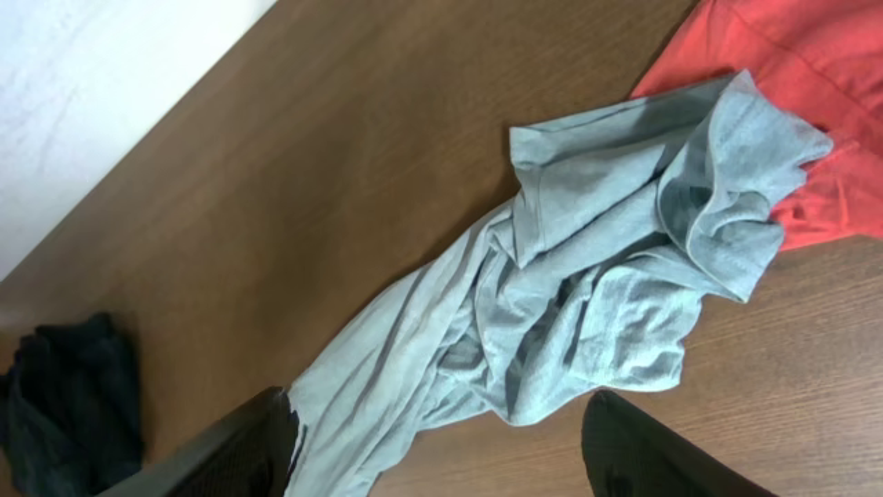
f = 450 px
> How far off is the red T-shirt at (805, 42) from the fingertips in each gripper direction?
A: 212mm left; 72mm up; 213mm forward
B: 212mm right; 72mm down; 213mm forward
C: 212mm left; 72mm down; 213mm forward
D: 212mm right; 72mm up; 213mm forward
D
